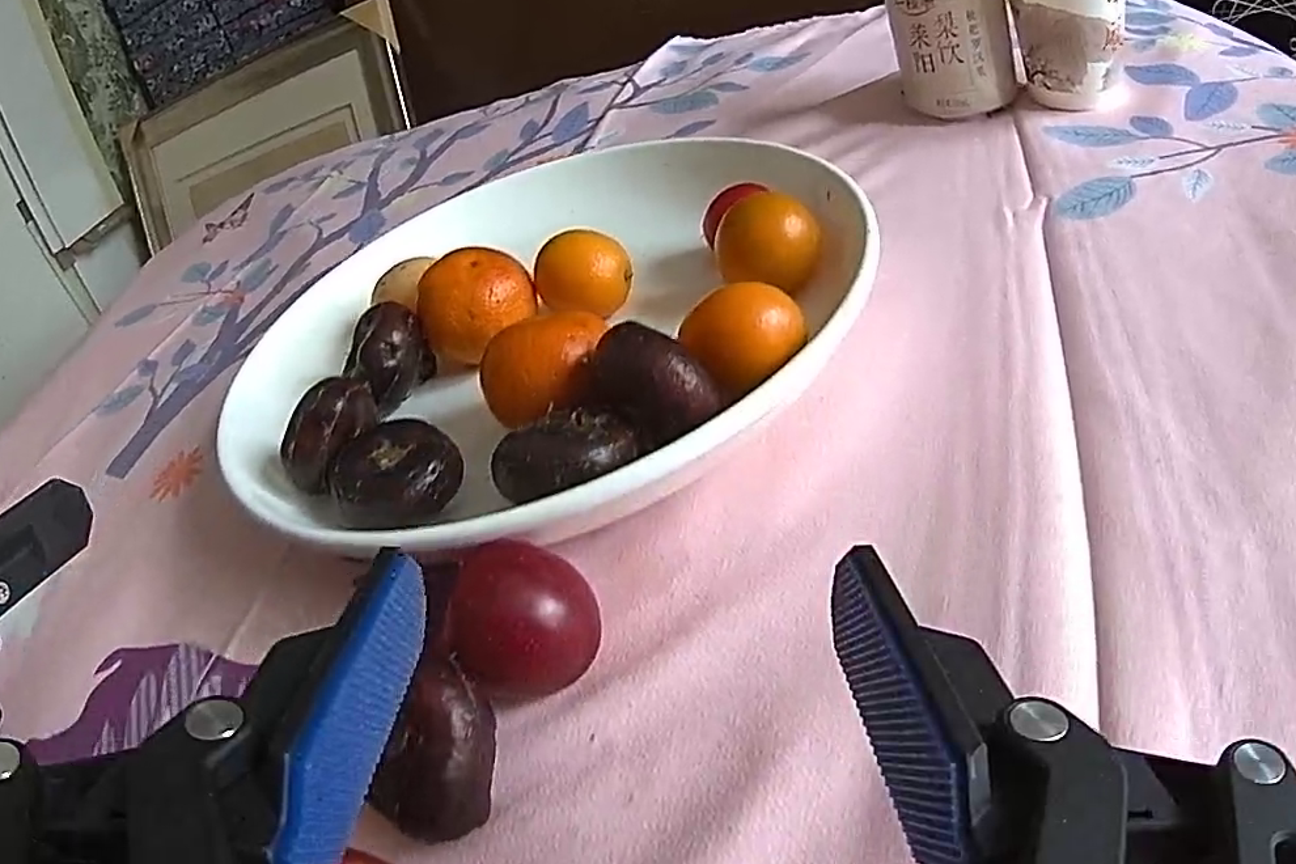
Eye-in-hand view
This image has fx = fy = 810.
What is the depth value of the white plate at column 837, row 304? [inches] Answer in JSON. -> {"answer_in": 9.2}
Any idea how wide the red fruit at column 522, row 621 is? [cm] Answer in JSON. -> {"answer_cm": 3.7}
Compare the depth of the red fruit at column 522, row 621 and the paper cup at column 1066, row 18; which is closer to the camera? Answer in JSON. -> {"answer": "red fruit"}
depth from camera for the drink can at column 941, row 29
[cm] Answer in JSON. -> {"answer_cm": 35.6}
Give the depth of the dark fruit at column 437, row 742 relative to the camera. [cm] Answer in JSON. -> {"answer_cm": 15.6}
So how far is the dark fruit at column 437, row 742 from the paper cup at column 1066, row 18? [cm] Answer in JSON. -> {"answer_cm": 38.7}
